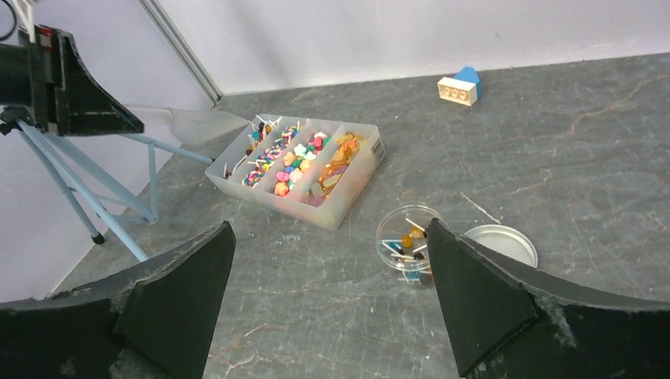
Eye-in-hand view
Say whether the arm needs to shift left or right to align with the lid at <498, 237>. Right
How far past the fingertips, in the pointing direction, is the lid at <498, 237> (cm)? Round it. About 13 centimetres
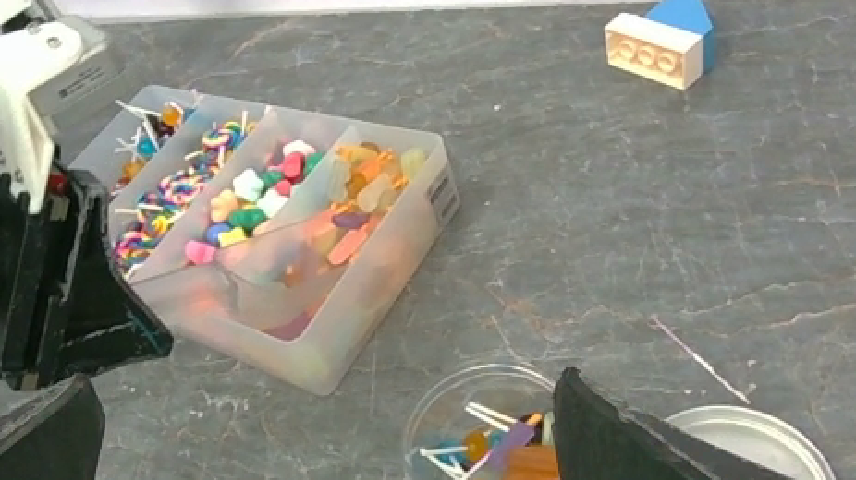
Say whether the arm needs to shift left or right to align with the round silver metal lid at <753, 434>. Right
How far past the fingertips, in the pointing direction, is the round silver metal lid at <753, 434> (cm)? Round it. About 11 centimetres
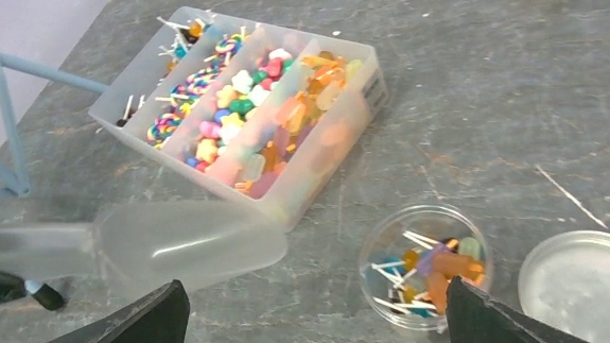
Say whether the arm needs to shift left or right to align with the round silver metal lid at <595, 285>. Right
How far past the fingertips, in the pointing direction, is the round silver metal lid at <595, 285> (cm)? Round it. About 8 centimetres
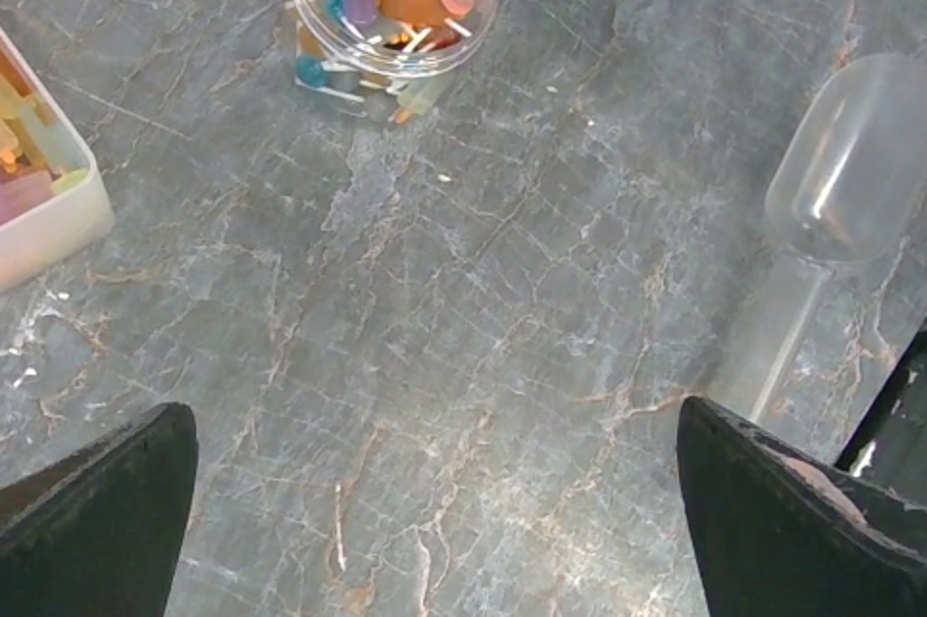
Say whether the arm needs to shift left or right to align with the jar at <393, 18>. Left
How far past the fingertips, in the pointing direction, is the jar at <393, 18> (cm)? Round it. About 24 centimetres
